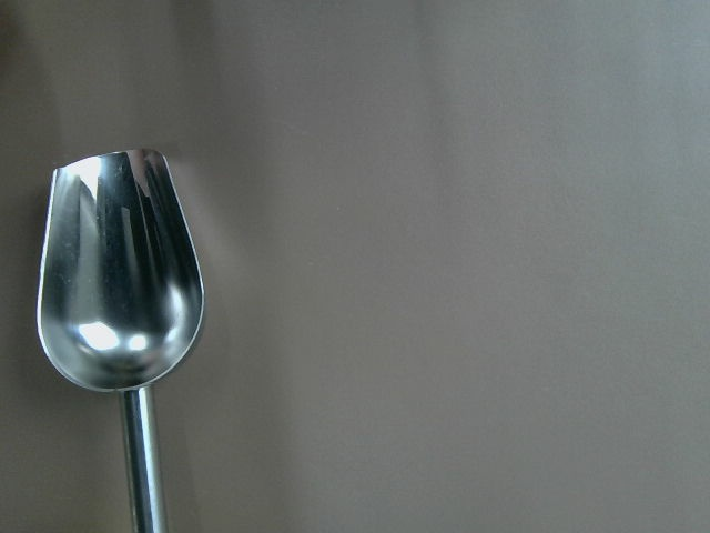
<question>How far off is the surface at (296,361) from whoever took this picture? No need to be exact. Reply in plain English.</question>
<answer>That's 339 mm.</answer>
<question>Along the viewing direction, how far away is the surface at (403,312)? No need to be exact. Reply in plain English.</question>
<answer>I'd say 338 mm.</answer>
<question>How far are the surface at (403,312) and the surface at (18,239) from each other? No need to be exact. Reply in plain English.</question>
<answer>Somewhere around 255 mm.</answer>
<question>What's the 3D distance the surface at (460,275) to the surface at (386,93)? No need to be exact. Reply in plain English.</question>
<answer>Estimated: 128 mm.</answer>
